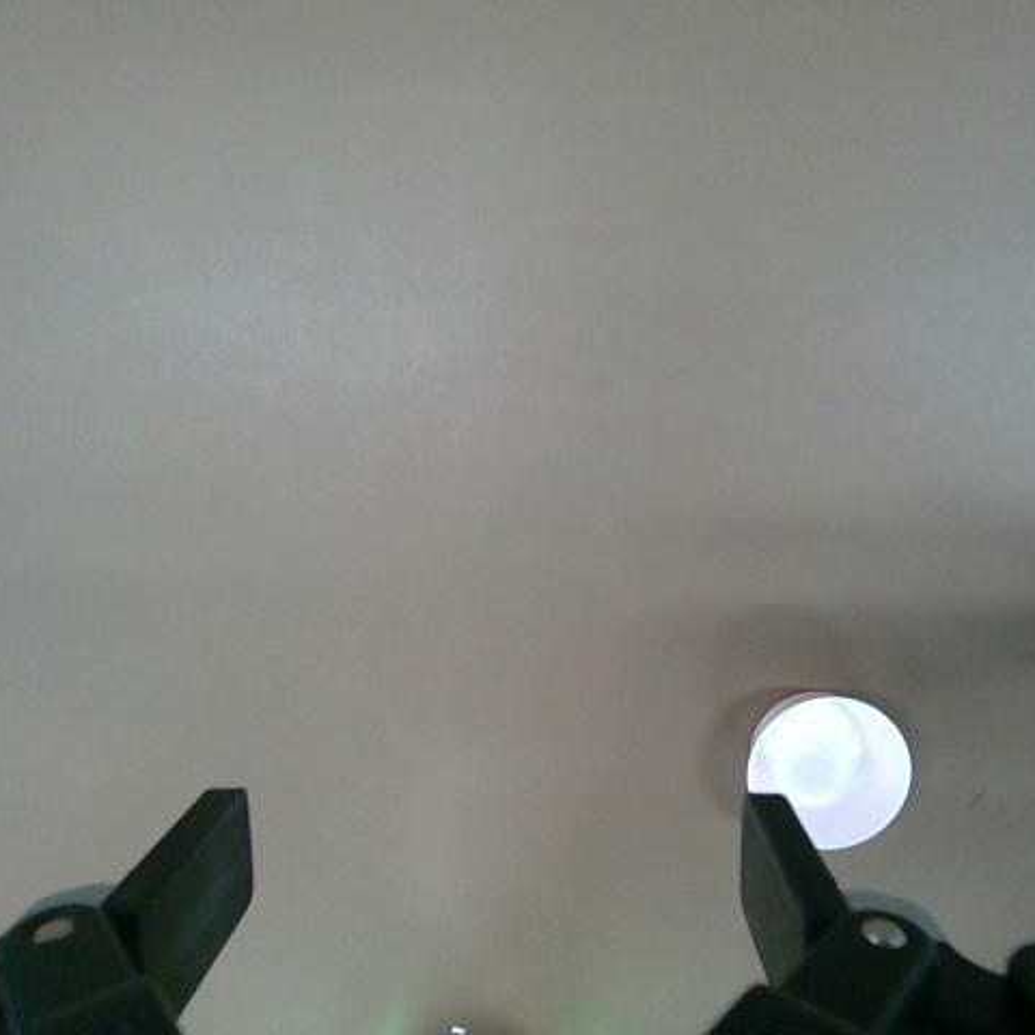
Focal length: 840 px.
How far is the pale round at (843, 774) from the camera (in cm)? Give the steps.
Real span ≈ 12.5 cm
Edges: (766, 713), (895, 815)
Span in pixels = √((895 − 766)² + (815 − 713)²) = 164 px
Distance = focal length × real span ÷ span in pixels = 840 × 12.5 ÷ 164 = 64.0 cm
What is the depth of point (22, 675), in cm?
67.4
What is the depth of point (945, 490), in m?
0.617
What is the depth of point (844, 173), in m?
0.586
